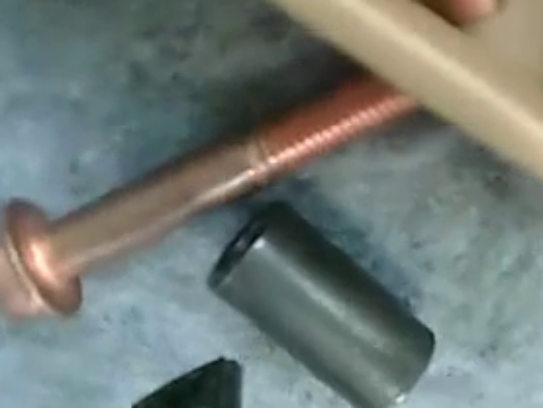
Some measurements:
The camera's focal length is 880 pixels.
> Need depth of the spot at pixel (40, 287) from the camera.
[A] 9 centimeters
[B] 6 centimeters
[C] 14 centimeters
[D] 4 centimeters
C
> What's the depth to the spot at pixel (538, 261)?
[A] 14 centimeters
[B] 9 centimeters
[C] 6 centimeters
A
> Range to the spot at pixel (367, 312)?
[A] 13 centimeters
[B] 7 centimeters
[C] 26 centimeters
[D] 51 centimeters
A
